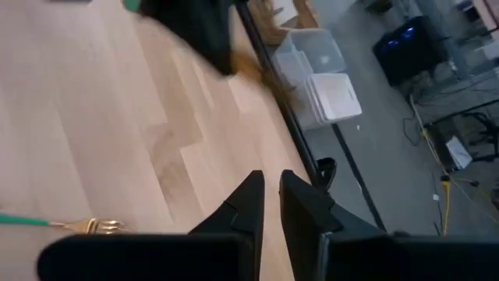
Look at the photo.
**Looking at the image, is the teal handle near (x=18, y=221) situated on the gripper's left or right?**
Left

**how far do I still have to push forward to be even with the teal handle near (x=18, y=221)
Roughly is fine.**
14 centimeters

**To have my jaws aim straight at the teal handle near (x=18, y=221), which way in my camera view: up or down?**
Down

